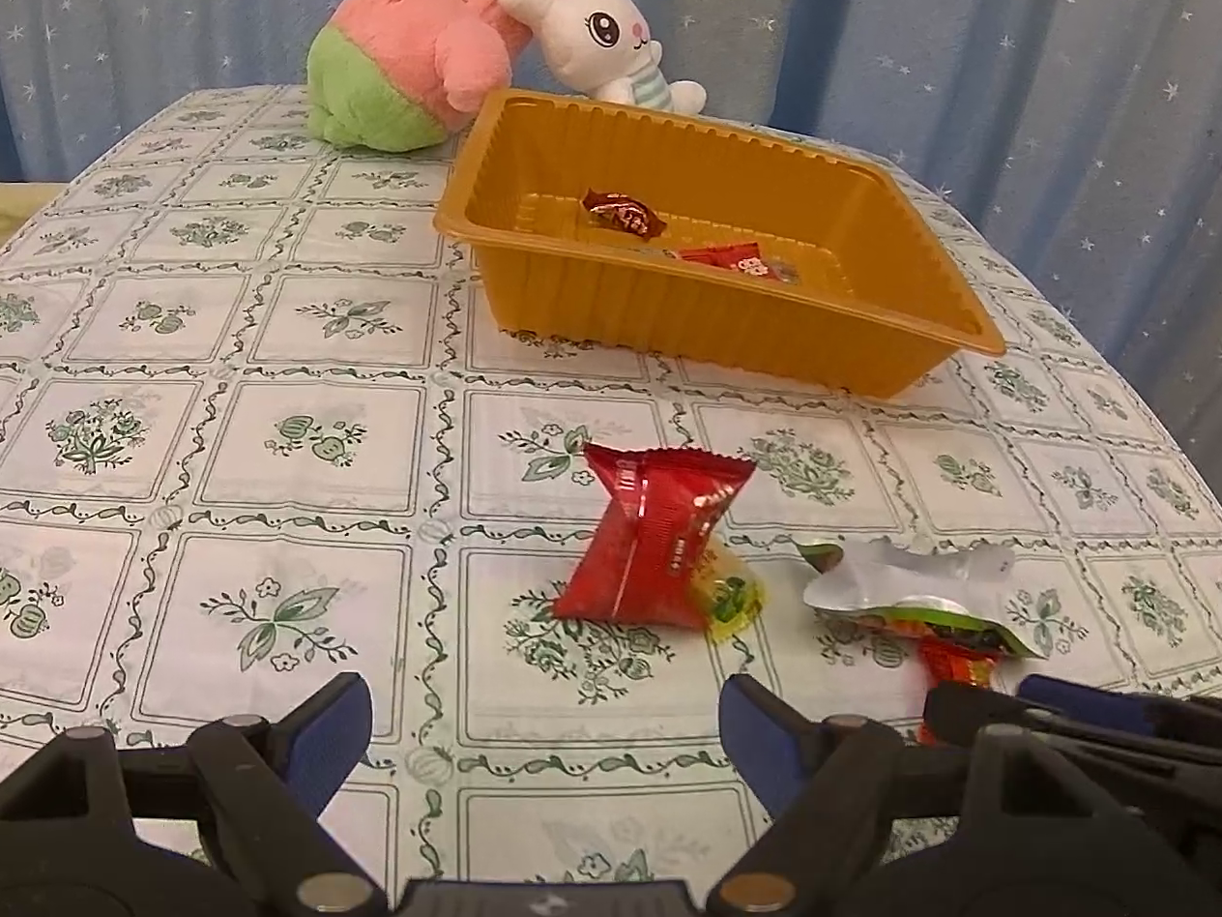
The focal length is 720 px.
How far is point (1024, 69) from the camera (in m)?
0.616
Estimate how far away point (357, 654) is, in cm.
21.2
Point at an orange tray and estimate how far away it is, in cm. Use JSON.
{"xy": [606, 293], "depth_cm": 30.2}
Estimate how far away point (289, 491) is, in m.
0.252
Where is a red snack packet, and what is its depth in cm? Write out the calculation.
Position in the image: (671, 498)
Endpoints: (636, 623), (670, 449)
Apparent span = √((670 − 636)² + (623 − 449)²) = 177 px
True span ≈ 5.4 cm
Distance = focal length × true span ÷ apparent span = 720 × 5.4 ÷ 177 = 22.0 cm
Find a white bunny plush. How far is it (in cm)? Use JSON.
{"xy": [601, 48], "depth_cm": 44.6}
